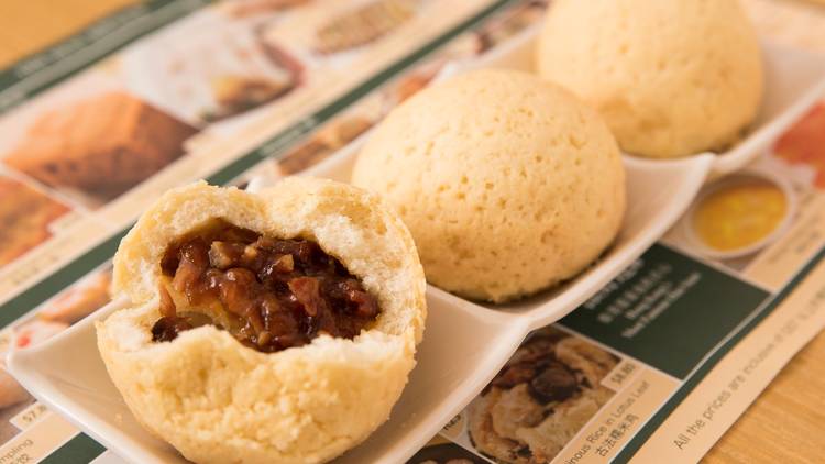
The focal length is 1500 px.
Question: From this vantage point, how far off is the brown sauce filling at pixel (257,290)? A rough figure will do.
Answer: Roughly 315 millimeters.

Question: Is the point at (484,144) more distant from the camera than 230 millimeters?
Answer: yes

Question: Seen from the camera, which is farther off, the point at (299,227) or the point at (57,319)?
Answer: The point at (57,319), I'd say.

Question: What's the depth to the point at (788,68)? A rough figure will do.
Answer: It's 437 millimeters away.

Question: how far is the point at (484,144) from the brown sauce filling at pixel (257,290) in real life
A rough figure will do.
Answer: Close to 74 millimeters.

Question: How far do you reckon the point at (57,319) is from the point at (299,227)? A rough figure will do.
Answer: Roughly 91 millimeters in a straight line.

